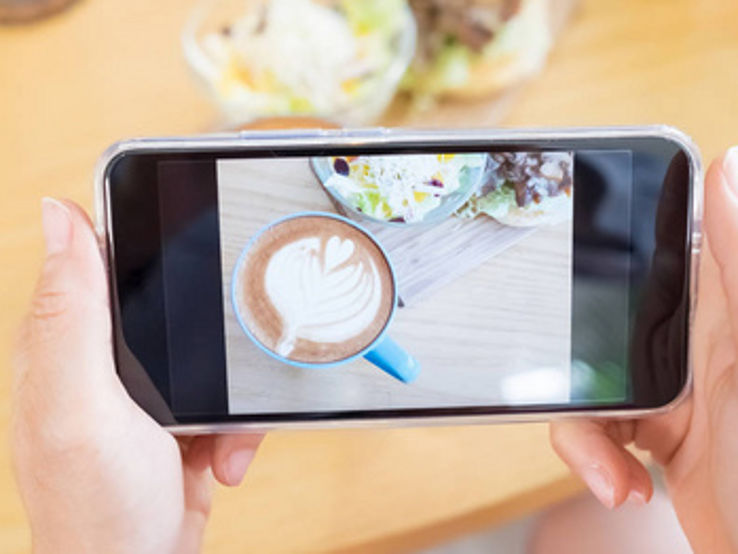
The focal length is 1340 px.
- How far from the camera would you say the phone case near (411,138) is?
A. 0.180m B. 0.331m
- B.
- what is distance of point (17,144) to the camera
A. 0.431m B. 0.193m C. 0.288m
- A.
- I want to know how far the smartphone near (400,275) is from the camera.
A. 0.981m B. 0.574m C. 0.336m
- C.
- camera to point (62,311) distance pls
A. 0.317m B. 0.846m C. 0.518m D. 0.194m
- A.
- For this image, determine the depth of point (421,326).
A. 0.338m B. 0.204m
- A.
